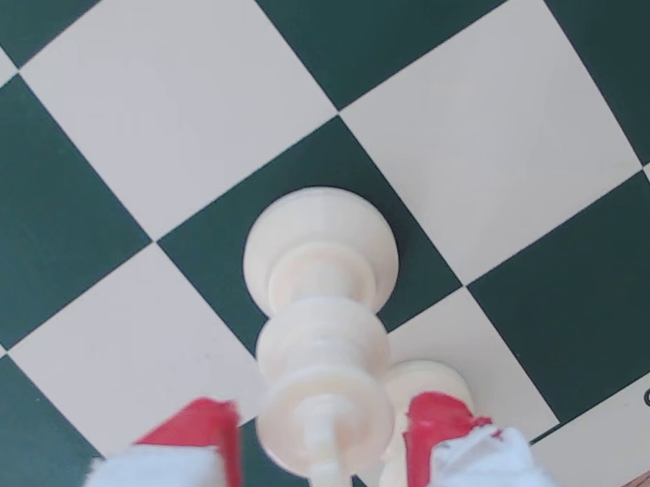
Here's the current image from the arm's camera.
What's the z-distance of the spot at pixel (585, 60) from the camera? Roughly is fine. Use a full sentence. From the viewpoint of this photo, the spot at pixel (585, 60) is 13 cm away.
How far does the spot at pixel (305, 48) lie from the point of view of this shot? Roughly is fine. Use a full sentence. The image puts the spot at pixel (305, 48) at a depth of 13 cm.
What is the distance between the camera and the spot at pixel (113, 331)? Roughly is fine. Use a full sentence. The camera sees the spot at pixel (113, 331) at a depth of 15 cm.
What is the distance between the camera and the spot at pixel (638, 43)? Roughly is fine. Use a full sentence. The depth of the spot at pixel (638, 43) is 13 cm.
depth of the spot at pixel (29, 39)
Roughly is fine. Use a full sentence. In this image, the depth of the spot at pixel (29, 39) is roughly 13 cm.
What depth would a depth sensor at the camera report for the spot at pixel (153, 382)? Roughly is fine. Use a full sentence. From the look of it, the spot at pixel (153, 382) is 15 cm from the camera.
